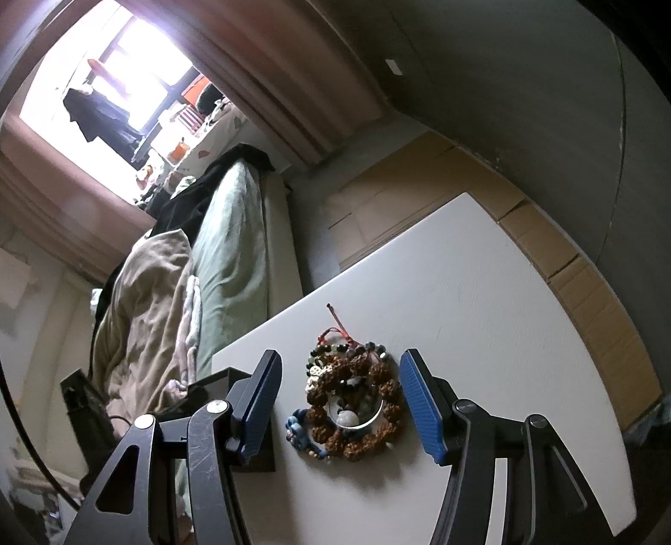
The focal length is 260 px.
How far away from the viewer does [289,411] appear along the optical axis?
0.249 metres

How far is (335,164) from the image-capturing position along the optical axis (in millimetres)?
1405

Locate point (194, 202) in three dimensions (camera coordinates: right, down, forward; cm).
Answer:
(-58.9, -30.0, 96.0)

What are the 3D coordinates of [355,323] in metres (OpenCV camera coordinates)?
(0.020, 0.051, 0.259)

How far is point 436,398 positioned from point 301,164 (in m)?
1.547

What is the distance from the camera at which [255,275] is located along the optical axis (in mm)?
676

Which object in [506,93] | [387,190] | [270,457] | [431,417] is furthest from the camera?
[387,190]

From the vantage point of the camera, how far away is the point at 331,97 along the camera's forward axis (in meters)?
1.212

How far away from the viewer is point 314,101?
1204 mm

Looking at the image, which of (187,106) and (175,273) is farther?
(187,106)

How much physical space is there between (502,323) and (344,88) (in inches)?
57.29

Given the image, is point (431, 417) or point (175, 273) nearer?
point (431, 417)

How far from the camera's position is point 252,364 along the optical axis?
1.046 ft

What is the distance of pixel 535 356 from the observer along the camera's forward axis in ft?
0.464

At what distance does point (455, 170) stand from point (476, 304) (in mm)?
860

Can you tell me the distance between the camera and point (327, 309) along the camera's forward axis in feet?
0.956

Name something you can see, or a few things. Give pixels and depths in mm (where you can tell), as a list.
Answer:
- box (256,461)
- table (485,320): 181 mm

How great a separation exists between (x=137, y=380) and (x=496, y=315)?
609 mm
